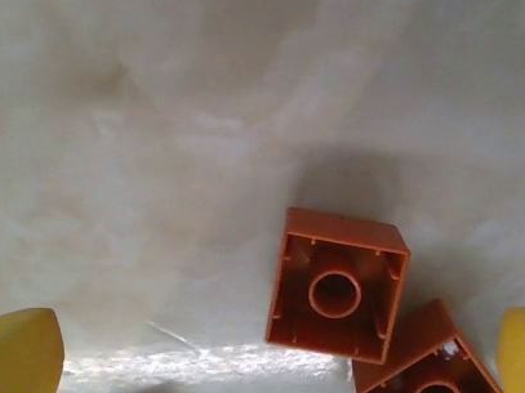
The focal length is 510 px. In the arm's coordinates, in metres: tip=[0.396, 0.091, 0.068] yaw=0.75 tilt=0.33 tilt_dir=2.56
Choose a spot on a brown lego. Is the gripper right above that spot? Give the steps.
Brown lego: at (342, 268)
Spot straight below the gripper: (292, 251)
Gap right in the image ~ 0.013 m
Gap up in the image ~ -0.001 m
Image right, in the arm's axes = (cos(yaw), sin(yaw)) = (cos(0.75), sin(0.75)) = (0.732, 0.682)
Image up, in the arm's axes = (-sin(yaw), cos(yaw)) = (-0.682, 0.732)
Move = gap right * image right + gap up * image up = 0.013 * (0.732, 0.682) + (-0.001) * (-0.682, 0.732) = (0.010, 0.008) m
New position = tip + move = (0.396, 0.091) + (0.010, 0.008) = (0.406, 0.099) m
Length of the move = sqrt(0.010**2 + 0.008**2) = 0.013 m
Lined up (within 0.02 m)? 0.013 < 0.02, so yes
